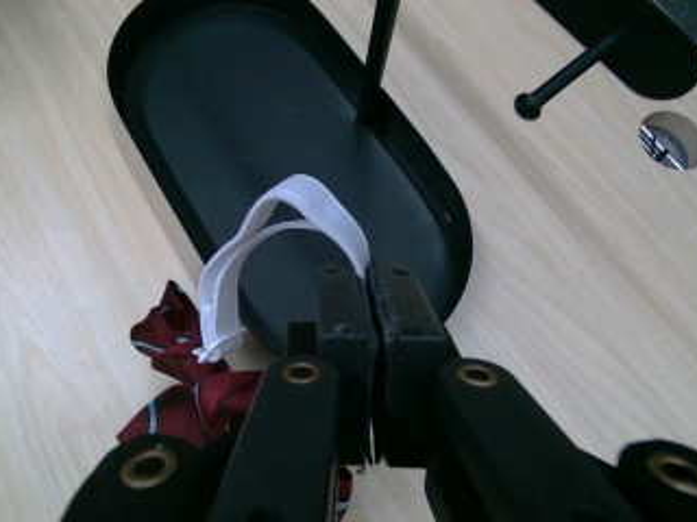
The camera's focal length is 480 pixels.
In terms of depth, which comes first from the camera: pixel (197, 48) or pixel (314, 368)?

Pixel (314, 368)

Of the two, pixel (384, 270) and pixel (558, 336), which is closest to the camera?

Pixel (384, 270)

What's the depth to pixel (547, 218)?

33.0 centimeters

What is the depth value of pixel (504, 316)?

30.6 centimeters

